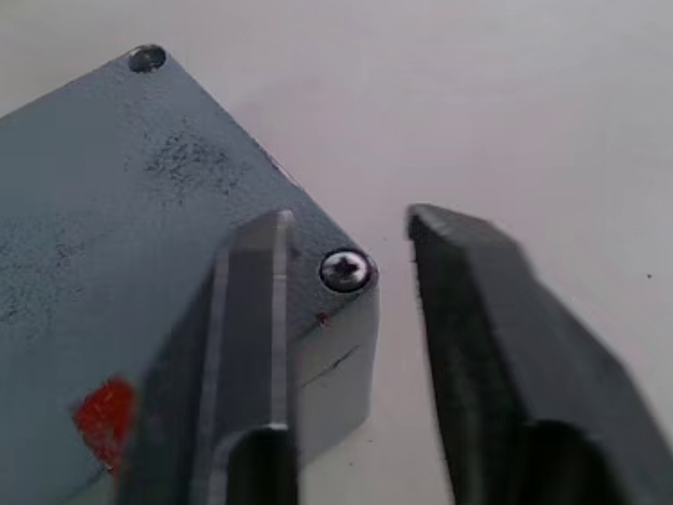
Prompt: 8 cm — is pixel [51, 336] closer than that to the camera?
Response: no

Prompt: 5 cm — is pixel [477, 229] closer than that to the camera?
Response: no

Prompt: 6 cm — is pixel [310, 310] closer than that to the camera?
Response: no

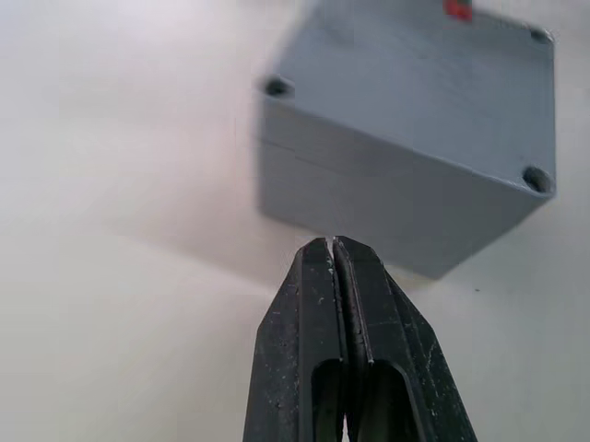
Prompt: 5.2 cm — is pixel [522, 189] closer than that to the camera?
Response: no

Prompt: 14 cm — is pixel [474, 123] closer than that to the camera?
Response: yes

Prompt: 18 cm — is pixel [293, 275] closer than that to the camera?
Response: yes

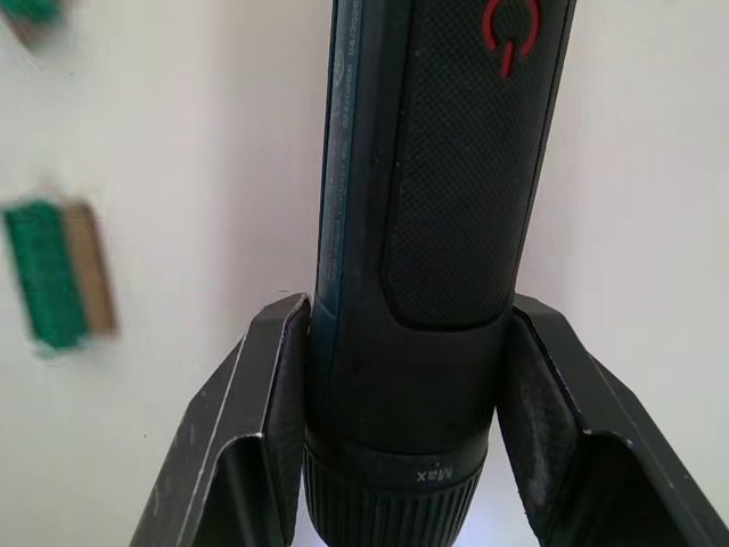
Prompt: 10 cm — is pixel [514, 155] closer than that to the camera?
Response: yes

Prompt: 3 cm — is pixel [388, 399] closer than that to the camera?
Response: no

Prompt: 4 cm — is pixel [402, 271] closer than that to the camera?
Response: no

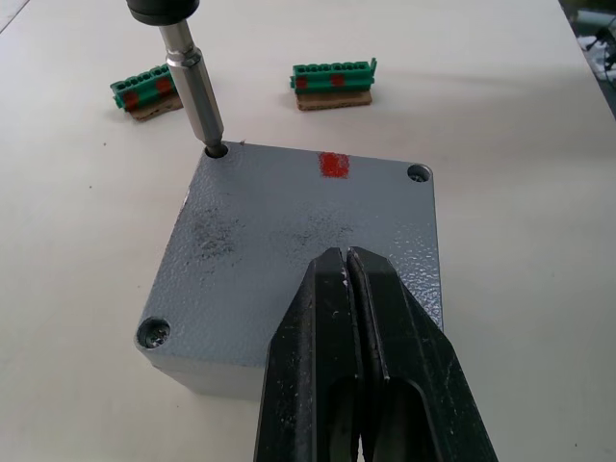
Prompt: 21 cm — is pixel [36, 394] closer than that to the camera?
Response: yes

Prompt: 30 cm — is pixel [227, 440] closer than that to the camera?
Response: yes

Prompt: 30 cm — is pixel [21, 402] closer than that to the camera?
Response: yes

